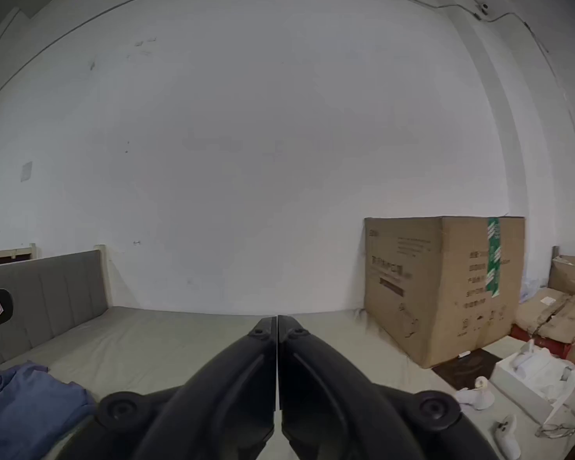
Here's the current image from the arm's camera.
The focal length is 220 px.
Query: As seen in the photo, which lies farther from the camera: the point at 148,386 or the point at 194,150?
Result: The point at 194,150.
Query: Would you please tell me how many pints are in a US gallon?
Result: There are 8 US pints in a US gallon.
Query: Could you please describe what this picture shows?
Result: A black two-fingered gripper points towards a bed with a beige cover and a grey padded headboard against a white wall, with cardboard boxes and small white items on the right and blue fabric on the left.
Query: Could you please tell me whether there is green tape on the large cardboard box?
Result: Yes, there is.
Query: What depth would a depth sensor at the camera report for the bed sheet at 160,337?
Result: 30.3 inches.
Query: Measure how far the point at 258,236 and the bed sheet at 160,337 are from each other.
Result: 26.5 inches.
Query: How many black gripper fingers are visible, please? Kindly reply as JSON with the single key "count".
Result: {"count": 2}
